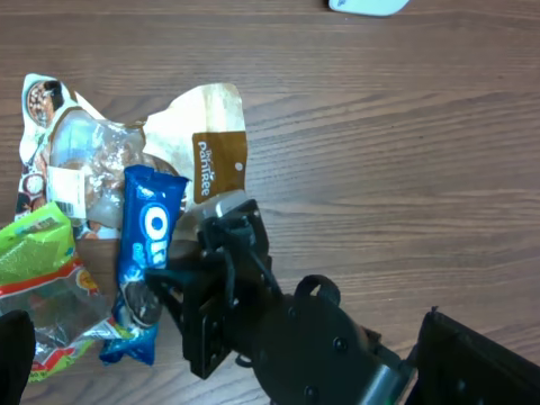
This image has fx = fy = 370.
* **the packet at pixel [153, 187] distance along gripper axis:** 22.8 centimeters
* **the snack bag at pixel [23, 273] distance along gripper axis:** 18.1 centimeters
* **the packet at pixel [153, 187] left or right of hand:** left
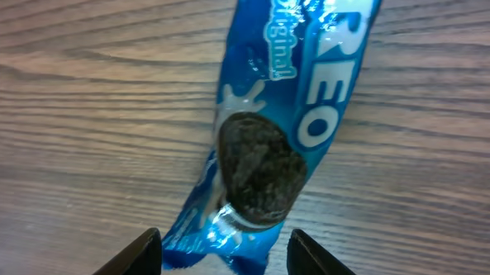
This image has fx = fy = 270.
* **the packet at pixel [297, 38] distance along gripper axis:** 2.3 centimeters
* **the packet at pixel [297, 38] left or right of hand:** right
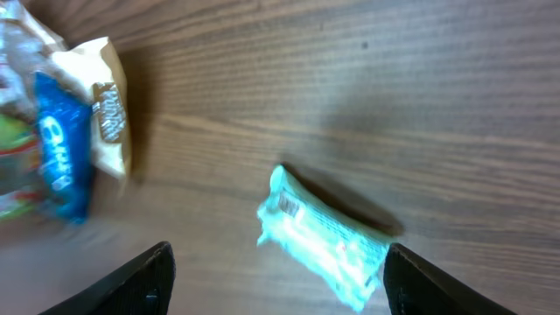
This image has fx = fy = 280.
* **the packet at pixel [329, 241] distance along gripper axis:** 11.4 centimeters
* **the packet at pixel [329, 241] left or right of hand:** right
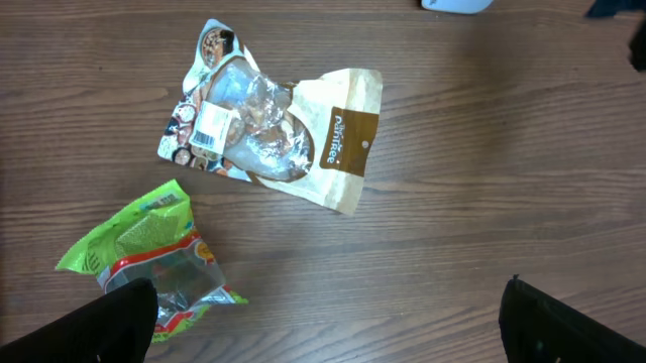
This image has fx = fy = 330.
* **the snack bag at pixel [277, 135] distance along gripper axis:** 27.0 centimeters
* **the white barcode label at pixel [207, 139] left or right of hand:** left
